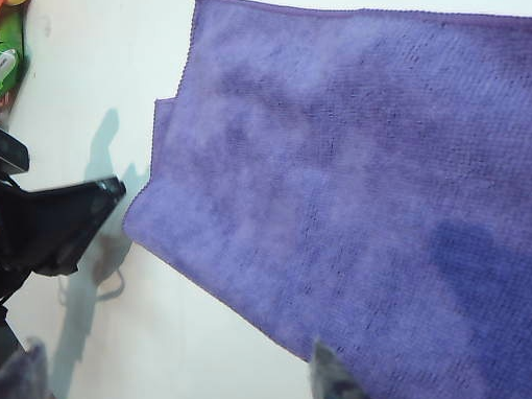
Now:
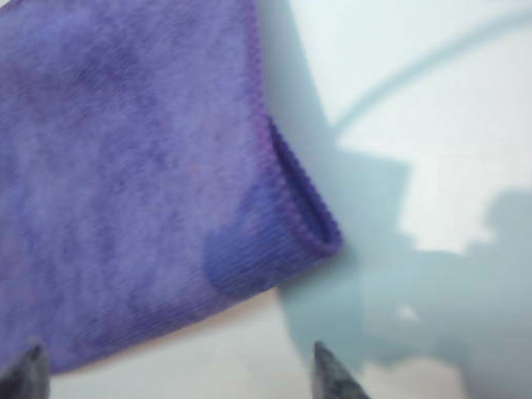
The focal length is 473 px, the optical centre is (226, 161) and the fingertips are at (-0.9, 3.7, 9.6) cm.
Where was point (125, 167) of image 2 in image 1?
[459, 264]
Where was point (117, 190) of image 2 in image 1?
[432, 271]
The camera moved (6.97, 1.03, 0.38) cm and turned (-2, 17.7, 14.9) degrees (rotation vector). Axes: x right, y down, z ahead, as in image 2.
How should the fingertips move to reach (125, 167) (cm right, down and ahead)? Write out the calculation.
In image 1: (459, 264)
Lens distortion: small
Corrected for the turn = (459, 264) rotated by (2, -17.7, -14.9) degrees = (312, 199)
Disparity in x = 312 - 125 = 187 px
Pixels from centre = 312 - 226 = 86 px
Depth = (focal length * move right - pixels from centre * move ahead) / disparity = (473 * 6.97 - 86 * 0.38) / 187 = (3296.81 - 32.68) / 187 = 3264.13 / 187 = 17.5 cm
Right of the camera = (x - centre x) * depth / focal length = (125 - 226) * 17.5 / 473 = -3.7 cm
Down from the camera = (y - centre y) * depth / focal length = (167 - 161) * 17.5 / 473 = 0.2 cm
From the fingertips = (right, down, depth) - fingertips = (-3.7, 0.2, 17.5) - (-0.9, 3.7, 9.6) = (-2.8, -3.5, 7.9) cm
If I closed now, would that point be between the fingertips? no
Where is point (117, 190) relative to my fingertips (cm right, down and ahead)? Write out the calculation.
In image 1: (432, 271)
Lens distortion: small
Corrected for the turn = (432, 271) rotated by (2, -17.7, -14.9) degrees = (292, 212)
Disparity in x = 292 - 117 = 175 px
Pixels from centre = 292 - 226 = 66 px
Depth = (focal length * move right - pixels from centre * move ahead) / disparity = (473 * 6.97 - 66 * 0.38) / 175 = (3296.81 - 25.08) / 175 = 3271.73 / 175 = 18.7 cm
Right of the camera = (x - centre x) * depth / focal length = (117 - 226) * 18.7 / 473 = -4.3 cm
Down from the camera = (y - centre y) * depth / focal length = (190 - 161) * 18.7 / 473 = 1.1 cm
From the fingertips = (right, down, depth) - fingertips = (-4.3, 1.1, 18.7) - (-0.9, 3.7, 9.6) = (-3.4, -2.6, 9.1) cm
If I closed now, would that point be between the fingertips? no
